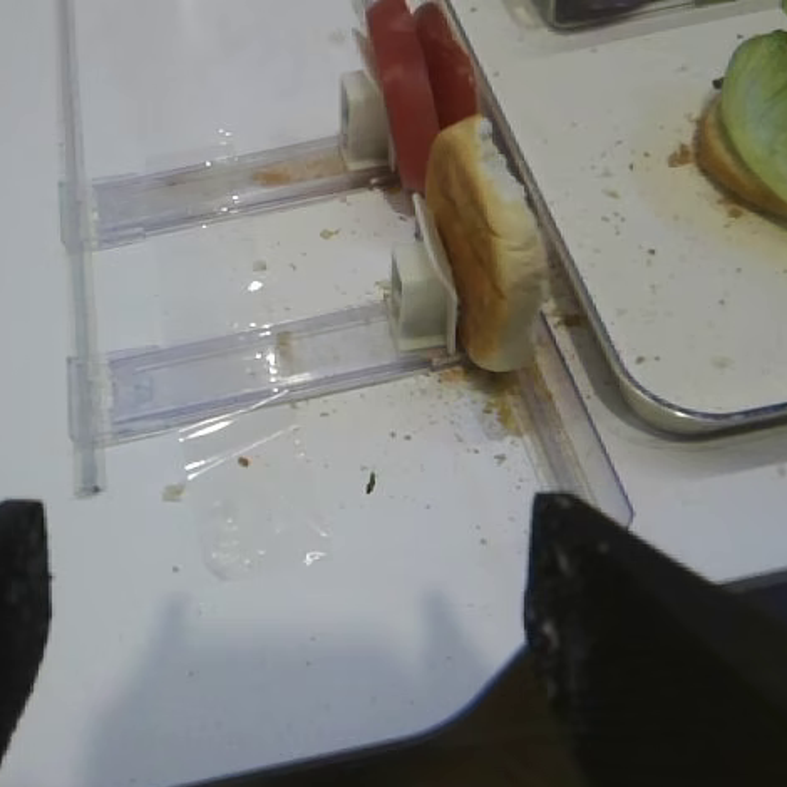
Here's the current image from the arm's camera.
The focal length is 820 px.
How much does the wrist need to advance for the fingertips to be even with the tomato slice at x=392, y=32?
A. 74.2 cm B. 24.3 cm C. 42.5 cm D. 129.6 cm
B
how much to nudge the hand left or right for the tomato slice at x=392, y=32
A. left 4.5 cm B. right 4.5 cm
B
Which direction, up or down in its own view, must the hand go to point right at the tomato slice at x=392, y=32?
A. up B. down
A
